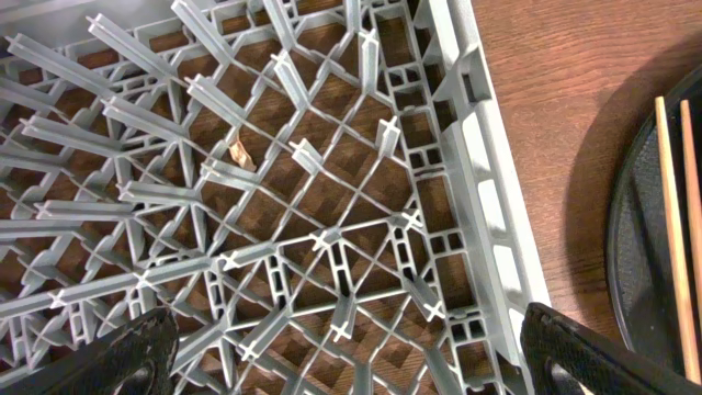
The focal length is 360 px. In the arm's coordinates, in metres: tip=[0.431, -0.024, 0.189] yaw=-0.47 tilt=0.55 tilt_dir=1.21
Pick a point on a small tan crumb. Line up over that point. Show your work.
Small tan crumb: pixel (238, 154)
Where the gripper would land: (366, 263)
Gap right in the image ~ -0.107 m
Gap up in the image ~ 0.088 m
Image right, in the arm's axes = (cos(yaw), sin(yaw)) = (cos(-0.47), sin(-0.47)) = (0.892, -0.453)
Image up, in the arm's axes = (-sin(yaw), cos(yaw)) = (0.453, 0.892)
Move = gap right * image right + gap up * image up = -0.107 * (0.892, -0.453) + 0.088 * (0.453, 0.892) = (-0.056, 0.127) m
New position = tip + move = (0.431, -0.024) + (-0.056, 0.127) = (0.375, 0.103) m
Distance to move = sqrt((-0.056)**2 + 0.127**2) = 0.139 m
Already lined up (within 0.02 m)? 0.139 >= 0.02, so no
